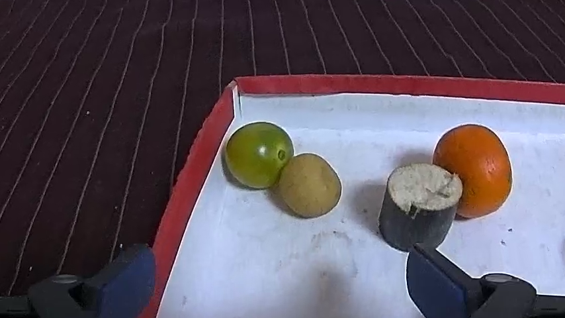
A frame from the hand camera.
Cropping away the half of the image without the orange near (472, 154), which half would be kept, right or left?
right
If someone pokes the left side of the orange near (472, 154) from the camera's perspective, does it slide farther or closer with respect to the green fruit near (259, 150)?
farther
